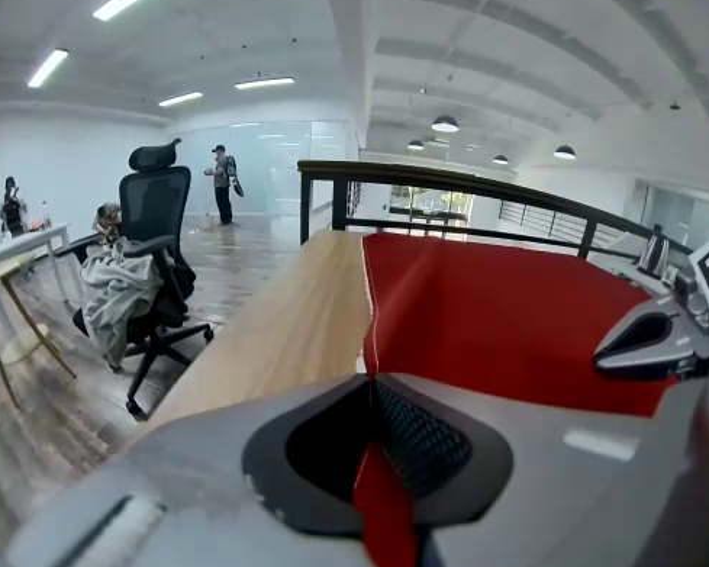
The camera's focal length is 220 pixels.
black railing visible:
Y
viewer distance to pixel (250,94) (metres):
3.95
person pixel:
(225,184)
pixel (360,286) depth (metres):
0.44
